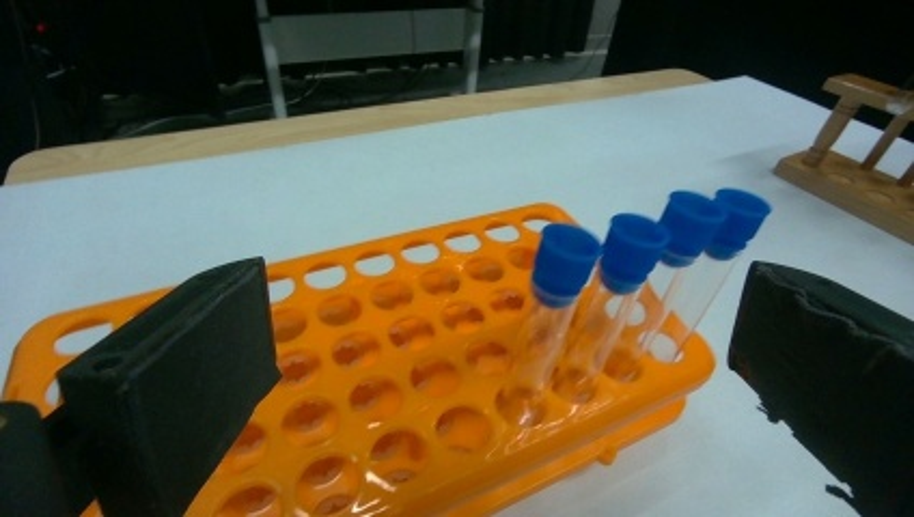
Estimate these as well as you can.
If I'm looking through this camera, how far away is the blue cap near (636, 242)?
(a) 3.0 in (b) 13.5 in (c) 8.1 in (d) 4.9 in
d
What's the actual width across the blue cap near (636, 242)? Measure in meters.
0.014 m.
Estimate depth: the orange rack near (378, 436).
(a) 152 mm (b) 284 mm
a
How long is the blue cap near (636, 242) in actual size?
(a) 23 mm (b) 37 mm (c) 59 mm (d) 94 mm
a
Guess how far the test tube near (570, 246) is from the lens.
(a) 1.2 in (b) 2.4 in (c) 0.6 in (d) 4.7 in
d
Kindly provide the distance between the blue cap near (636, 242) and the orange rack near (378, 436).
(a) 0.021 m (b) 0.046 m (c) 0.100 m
c
